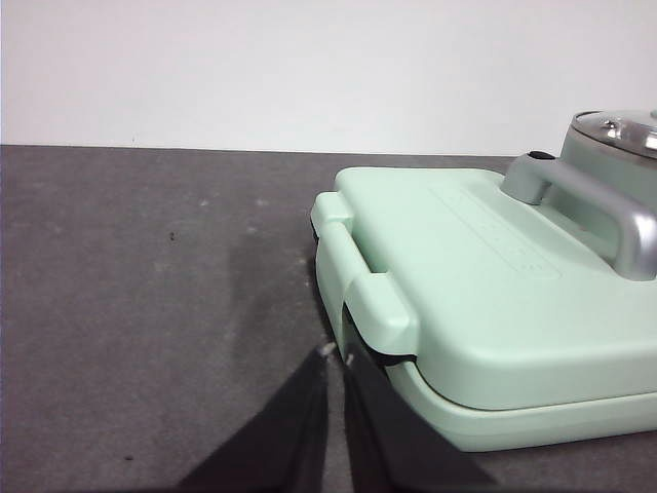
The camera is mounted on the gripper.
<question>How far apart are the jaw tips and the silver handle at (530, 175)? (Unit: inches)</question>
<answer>11.2 inches in a straight line.</answer>
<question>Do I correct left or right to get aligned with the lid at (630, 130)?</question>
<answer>Right, judging by the image.</answer>
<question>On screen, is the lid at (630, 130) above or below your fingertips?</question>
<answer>In the shot, the lid at (630, 130) is above the fingertips.</answer>
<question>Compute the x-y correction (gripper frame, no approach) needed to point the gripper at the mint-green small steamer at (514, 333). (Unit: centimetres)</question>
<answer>Move 8.4 centimetres to the right and 4.5 centimetres down.</answer>
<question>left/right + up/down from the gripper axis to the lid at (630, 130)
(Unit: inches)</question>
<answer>The alignment correction needed for the lid at (630, 130) in the gripper frame is 9.3 inches to the right and 1.0 inches up.</answer>
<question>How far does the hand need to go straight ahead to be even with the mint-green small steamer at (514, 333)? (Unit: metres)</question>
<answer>Still 0.088 metres.</answer>
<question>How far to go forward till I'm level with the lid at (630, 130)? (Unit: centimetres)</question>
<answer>28.0 centimetres ahead.</answer>
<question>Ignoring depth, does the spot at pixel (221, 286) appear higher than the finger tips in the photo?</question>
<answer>Yes.</answer>
